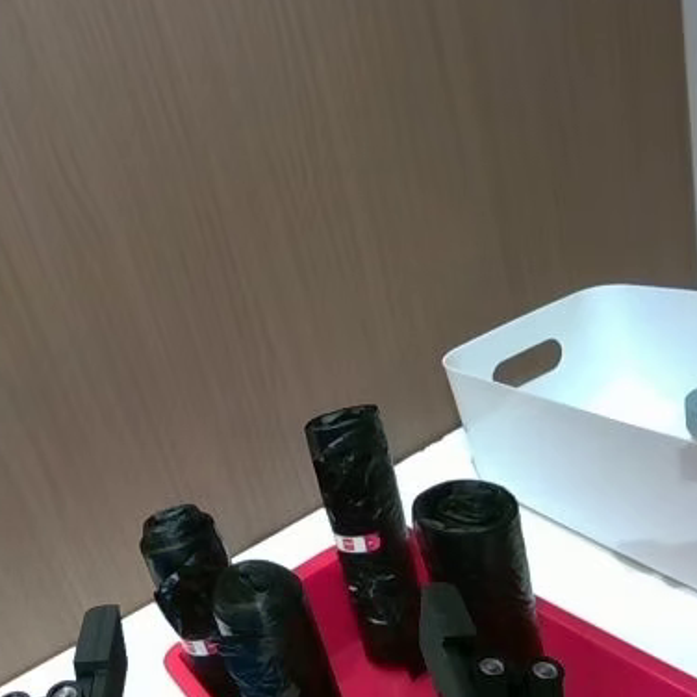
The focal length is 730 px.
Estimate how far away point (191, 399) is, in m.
0.598
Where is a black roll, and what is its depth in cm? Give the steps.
Position in the image: (273, 649)
Opposite edges: (238, 686), (325, 655)
Span in pixels = sqrt((325 - 238)^2 + (686 - 655)^2) = 92 px
Real span ≈ 4.0 cm
Depth = focal length * real span / span in pixels = 730 * 4.0 / 92 = 31.7 cm
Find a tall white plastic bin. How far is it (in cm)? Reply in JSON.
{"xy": [592, 445], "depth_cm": 46.6}
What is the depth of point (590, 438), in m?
0.464
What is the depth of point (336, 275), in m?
0.637
